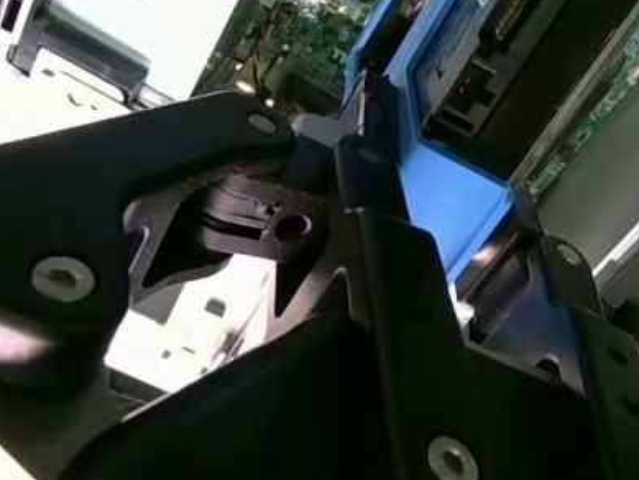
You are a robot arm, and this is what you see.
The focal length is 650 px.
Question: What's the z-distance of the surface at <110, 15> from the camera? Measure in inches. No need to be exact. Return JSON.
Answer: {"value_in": 12}

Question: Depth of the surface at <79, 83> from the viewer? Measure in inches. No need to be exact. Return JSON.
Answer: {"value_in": 12}

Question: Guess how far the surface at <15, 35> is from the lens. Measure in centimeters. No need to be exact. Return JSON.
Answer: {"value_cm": 31}

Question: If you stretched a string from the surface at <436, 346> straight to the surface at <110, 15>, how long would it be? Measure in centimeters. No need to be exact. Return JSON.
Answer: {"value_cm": 28}

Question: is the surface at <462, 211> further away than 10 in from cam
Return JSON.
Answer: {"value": false}

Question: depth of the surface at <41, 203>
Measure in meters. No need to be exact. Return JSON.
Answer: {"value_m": 0.08}

